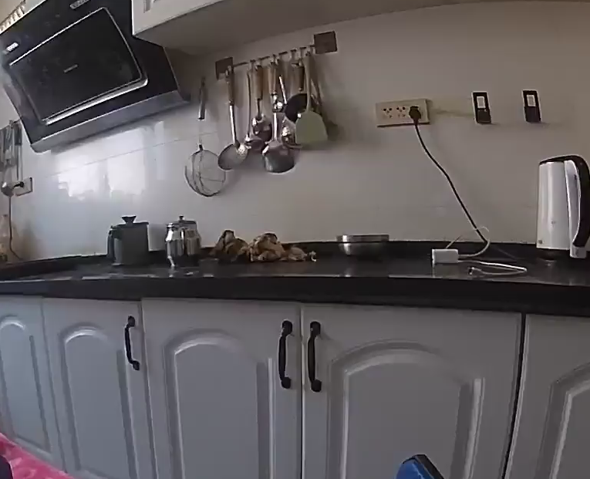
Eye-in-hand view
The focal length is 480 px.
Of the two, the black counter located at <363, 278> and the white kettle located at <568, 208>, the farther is the white kettle.
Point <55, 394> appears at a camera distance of 47.2 inches.
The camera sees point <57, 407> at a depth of 47.2 inches.
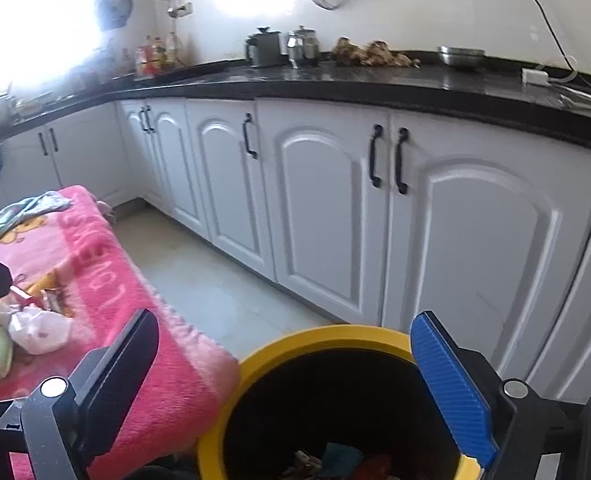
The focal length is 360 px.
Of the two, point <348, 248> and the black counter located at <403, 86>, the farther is point <348, 248>.
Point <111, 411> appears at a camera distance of 3.0 inches.
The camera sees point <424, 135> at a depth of 22.4 inches.
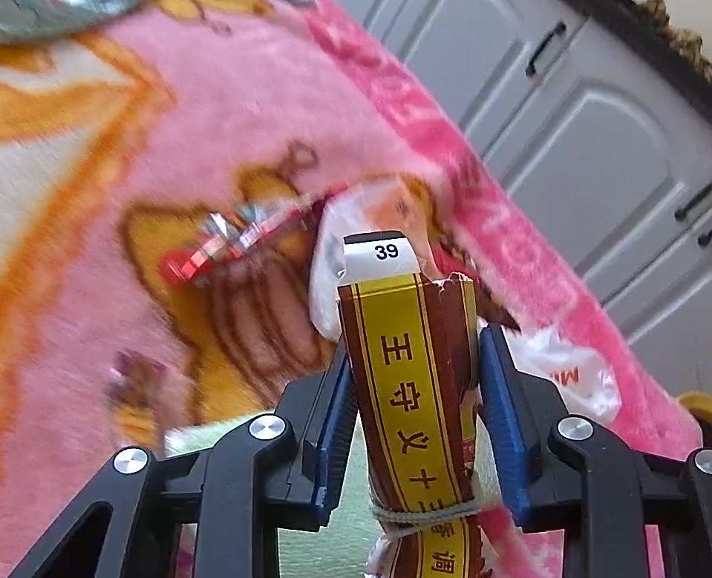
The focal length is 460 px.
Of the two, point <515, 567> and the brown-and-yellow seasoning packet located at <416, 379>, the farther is point <515, 567>.
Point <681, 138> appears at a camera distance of 23.2 inches.
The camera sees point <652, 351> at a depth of 29.6 inches.
